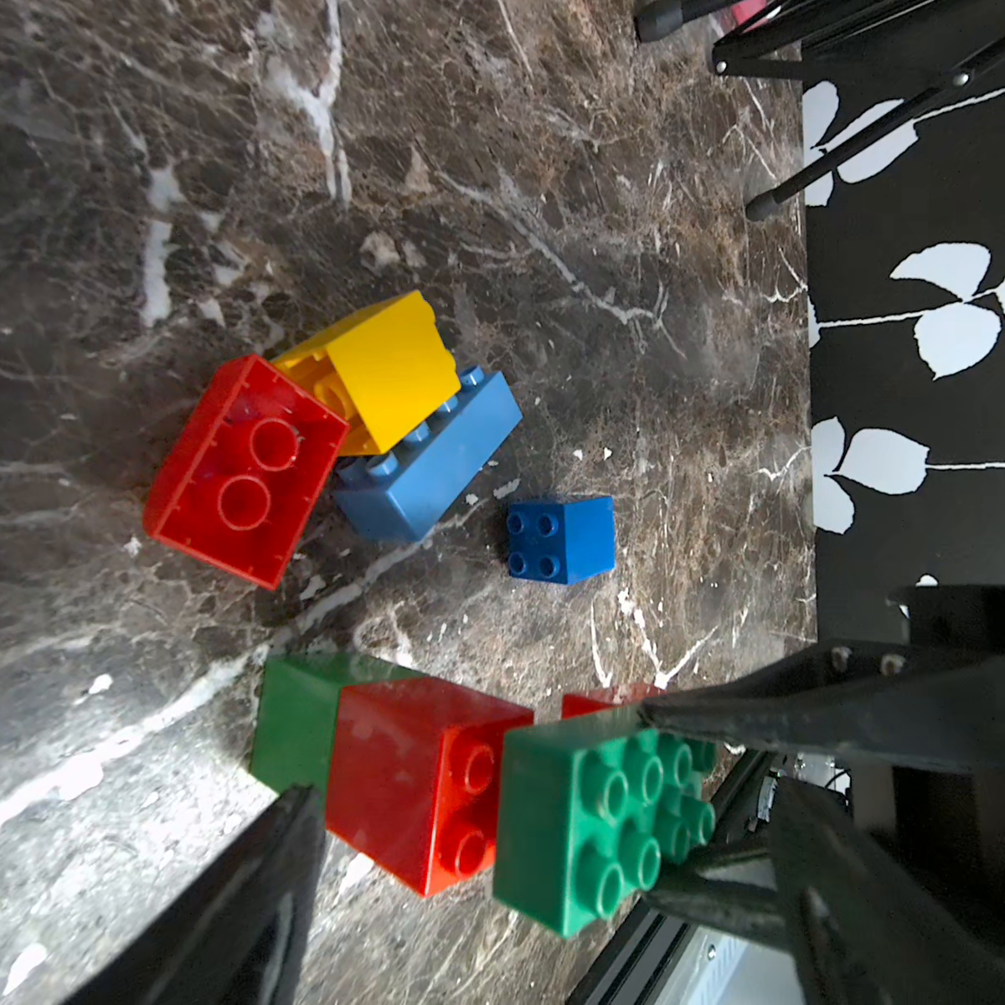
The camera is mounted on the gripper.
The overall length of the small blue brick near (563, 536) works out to 4.9 centimeters.
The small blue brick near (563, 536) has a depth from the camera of 23.2 centimeters.
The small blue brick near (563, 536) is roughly 3.3 centimeters across.
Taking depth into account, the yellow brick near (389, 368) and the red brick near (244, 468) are 4.7 centimeters apart.
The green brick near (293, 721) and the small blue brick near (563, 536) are 11.7 centimeters apart.
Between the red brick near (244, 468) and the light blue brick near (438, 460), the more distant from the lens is the light blue brick.
